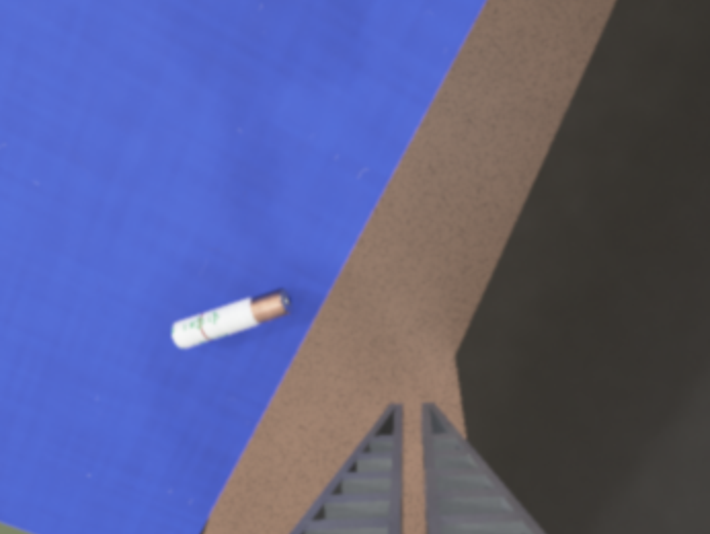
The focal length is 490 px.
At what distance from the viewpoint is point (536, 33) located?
918 millimetres

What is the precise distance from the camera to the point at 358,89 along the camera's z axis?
0.543 ft

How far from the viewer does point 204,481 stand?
9.18 inches

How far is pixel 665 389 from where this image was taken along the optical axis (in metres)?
0.419

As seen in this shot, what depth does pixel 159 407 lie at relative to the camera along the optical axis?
222 millimetres

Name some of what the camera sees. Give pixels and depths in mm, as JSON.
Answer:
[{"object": "battery", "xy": [232, 319], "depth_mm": 191}]

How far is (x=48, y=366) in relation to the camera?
22.1 centimetres
